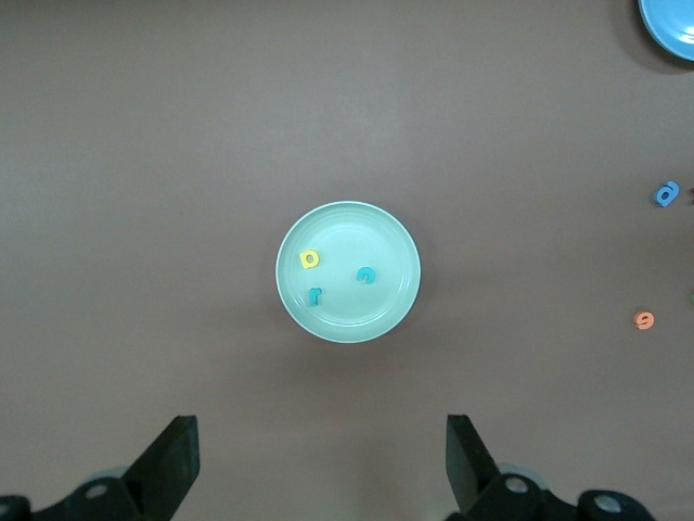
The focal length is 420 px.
Prompt: Along the approach vector, what's the offset from the TCP to the green plate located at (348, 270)? Report lengths in inches. A rough figure will do.
Response: 17 in

